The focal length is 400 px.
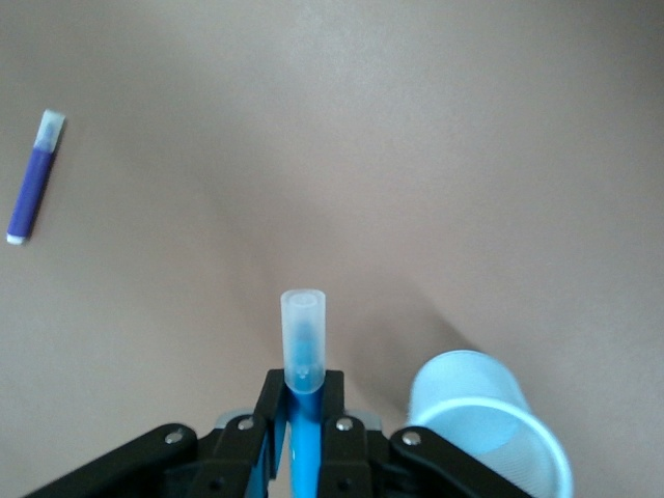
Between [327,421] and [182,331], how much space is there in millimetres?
276

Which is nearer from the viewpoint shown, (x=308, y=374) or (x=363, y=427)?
(x=363, y=427)

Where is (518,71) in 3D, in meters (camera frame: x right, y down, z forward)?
(0.130, -0.127, 0.281)

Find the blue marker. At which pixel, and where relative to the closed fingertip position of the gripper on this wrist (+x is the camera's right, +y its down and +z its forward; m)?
(303, 354), offset (0.000, -0.023, -0.020)

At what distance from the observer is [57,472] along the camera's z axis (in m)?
0.407

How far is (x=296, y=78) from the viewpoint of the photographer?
31.8 cm

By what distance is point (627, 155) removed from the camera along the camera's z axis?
26.9 centimetres

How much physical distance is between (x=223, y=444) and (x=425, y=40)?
0.294m

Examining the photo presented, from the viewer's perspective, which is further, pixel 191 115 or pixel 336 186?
pixel 191 115

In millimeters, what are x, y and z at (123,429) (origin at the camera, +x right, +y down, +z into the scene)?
(-203, 172, 384)

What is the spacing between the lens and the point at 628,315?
27.7 centimetres

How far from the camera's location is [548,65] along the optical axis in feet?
0.906

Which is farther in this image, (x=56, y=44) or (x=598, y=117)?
(x=56, y=44)

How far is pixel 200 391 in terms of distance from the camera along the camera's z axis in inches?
14.20

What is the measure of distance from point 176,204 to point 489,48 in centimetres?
27.8

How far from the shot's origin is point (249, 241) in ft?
1.111

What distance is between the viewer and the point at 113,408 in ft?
1.263

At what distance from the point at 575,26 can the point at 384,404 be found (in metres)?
0.307
